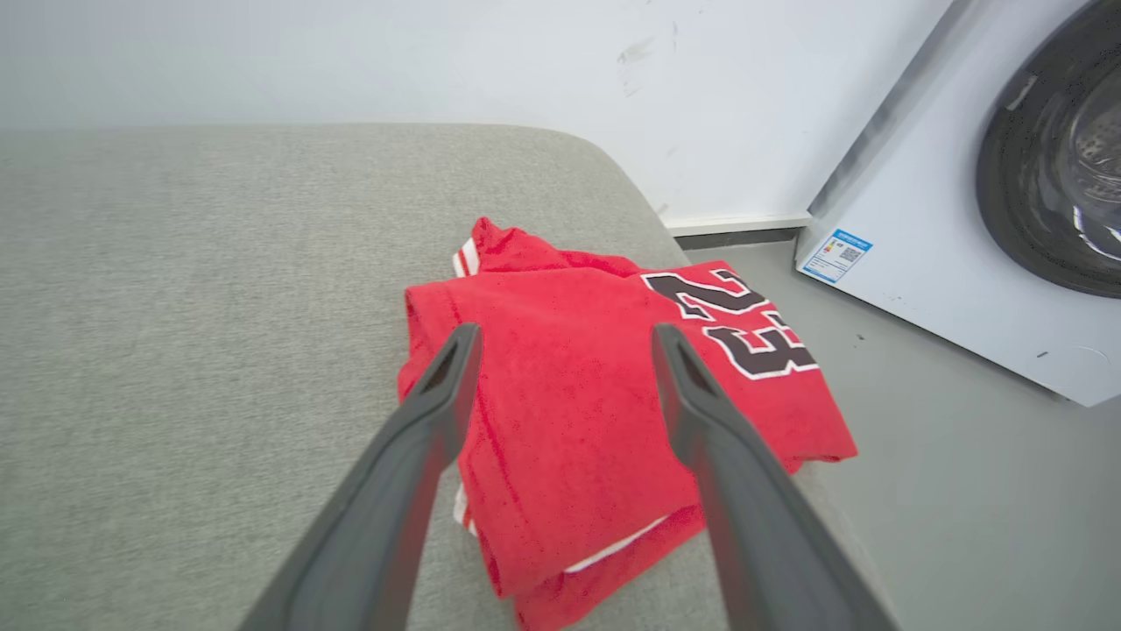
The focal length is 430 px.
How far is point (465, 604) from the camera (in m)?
0.161
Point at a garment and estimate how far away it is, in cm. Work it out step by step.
Location: (560, 308)
Endpoints: (507, 229), (691, 537)
Size in pixels = √((691 - 507)² + (537 - 229)²) = 359 px
Physical size ≈ 18.8 cm
Distance from the camera = focal length × physical size / size in pixels = 430 × 18.8 / 359 = 22.5 cm
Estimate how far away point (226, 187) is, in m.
0.276
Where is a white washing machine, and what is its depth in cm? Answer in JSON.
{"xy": [1007, 218], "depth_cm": 63.4}
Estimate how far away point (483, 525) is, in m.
0.155
